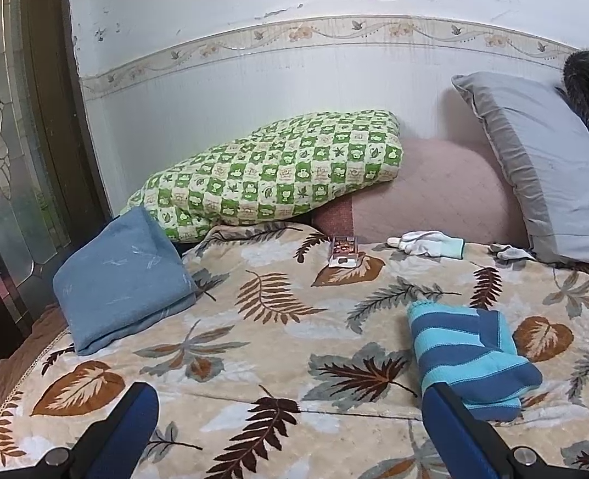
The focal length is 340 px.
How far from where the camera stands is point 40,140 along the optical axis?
0.88 m

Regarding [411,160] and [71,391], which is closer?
[71,391]

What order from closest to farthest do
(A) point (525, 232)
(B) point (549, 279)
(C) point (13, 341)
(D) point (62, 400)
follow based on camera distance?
(D) point (62, 400), (B) point (549, 279), (A) point (525, 232), (C) point (13, 341)

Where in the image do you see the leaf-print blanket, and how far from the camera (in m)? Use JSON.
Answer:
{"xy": [266, 353], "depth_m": 0.477}

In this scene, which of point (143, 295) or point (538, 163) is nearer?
point (143, 295)

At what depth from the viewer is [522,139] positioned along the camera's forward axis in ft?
2.09

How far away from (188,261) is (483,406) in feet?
2.04

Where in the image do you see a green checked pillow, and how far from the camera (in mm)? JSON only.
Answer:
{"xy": [272, 177], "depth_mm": 721}

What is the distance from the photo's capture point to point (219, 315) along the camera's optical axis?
1.857 feet

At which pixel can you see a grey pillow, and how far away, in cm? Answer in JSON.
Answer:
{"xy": [551, 167], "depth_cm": 59.7}

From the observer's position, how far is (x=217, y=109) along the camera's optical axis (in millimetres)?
1069

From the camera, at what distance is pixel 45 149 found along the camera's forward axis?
905mm

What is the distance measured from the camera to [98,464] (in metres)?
0.06

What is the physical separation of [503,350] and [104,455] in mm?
477

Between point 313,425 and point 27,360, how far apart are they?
0.54 meters

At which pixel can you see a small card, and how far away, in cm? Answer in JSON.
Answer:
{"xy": [343, 250], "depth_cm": 73.8}

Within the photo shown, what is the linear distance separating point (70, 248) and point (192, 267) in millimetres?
690

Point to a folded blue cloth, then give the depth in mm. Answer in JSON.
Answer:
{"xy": [123, 288], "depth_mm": 563}

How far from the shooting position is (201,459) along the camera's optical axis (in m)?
0.31

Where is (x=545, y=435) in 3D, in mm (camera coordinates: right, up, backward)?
(323, -228, -281)

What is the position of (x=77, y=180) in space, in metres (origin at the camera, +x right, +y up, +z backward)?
(-0.803, 0.252, -1.063)

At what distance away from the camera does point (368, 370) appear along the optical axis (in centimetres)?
43.5
